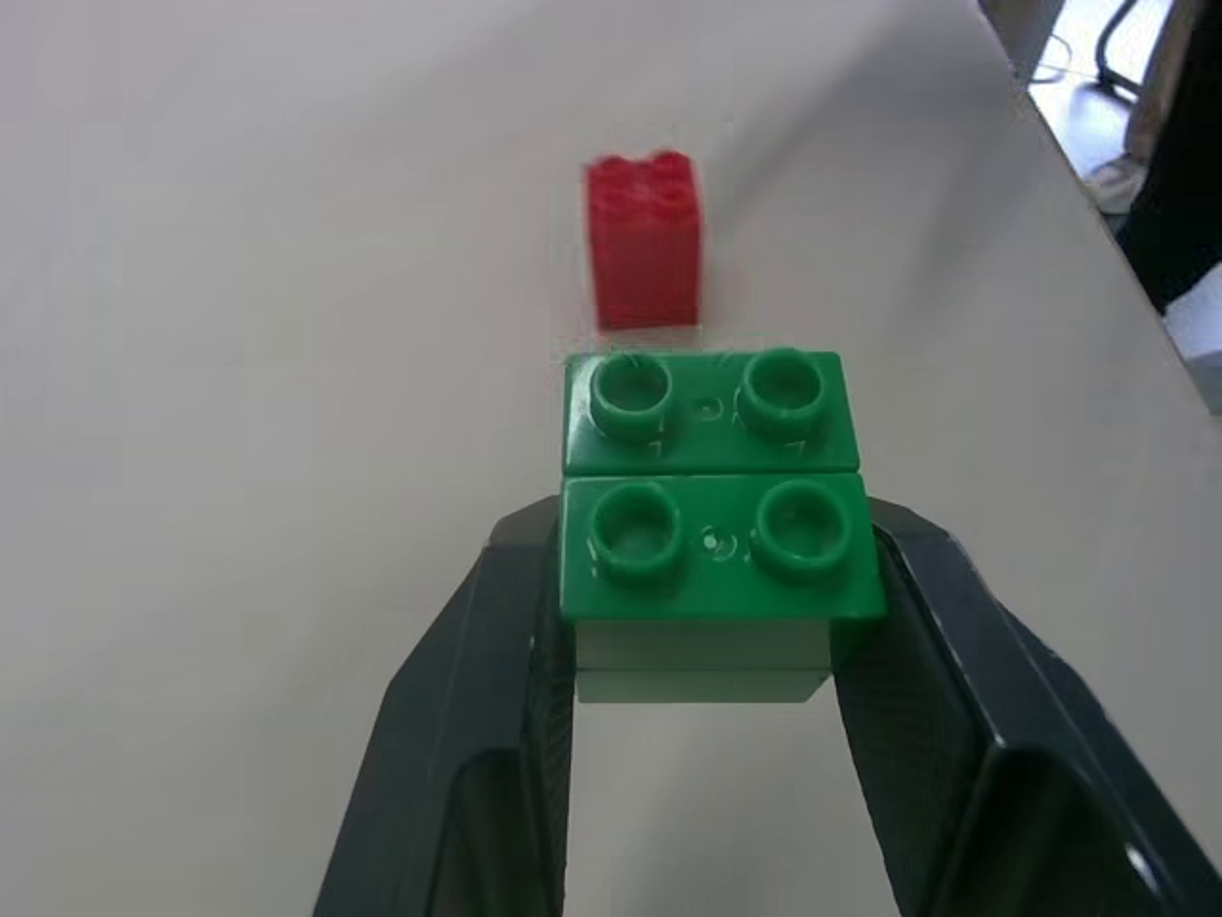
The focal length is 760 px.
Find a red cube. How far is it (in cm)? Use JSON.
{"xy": [646, 241], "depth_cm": 20.7}
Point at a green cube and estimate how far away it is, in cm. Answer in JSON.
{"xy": [718, 535], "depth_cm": 7.6}
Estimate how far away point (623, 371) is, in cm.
8.5
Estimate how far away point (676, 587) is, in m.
0.074
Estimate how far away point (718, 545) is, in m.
0.076
